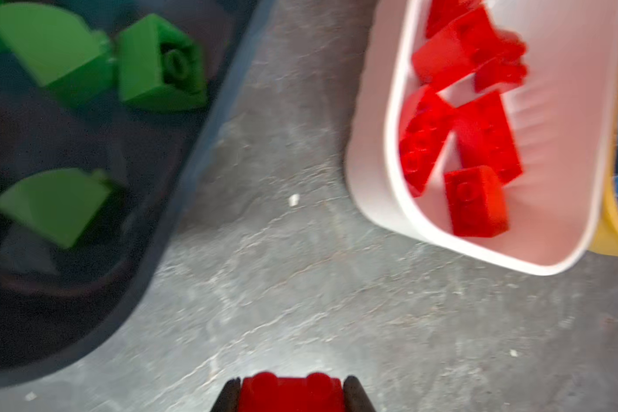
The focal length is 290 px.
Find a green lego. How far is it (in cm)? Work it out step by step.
Position in the image: (161, 58)
Endpoints: (118, 65), (202, 60)
Apparent size = sqrt((202 - 118)^2 + (65 - 60)^2) = 84 px
Physical size: about 4.1 cm
Depth = focal length * physical size / apparent size = 290 * 4.1 / 84 = 14.2 cm
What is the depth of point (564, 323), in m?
0.28
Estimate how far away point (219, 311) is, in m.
0.18
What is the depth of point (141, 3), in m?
0.16
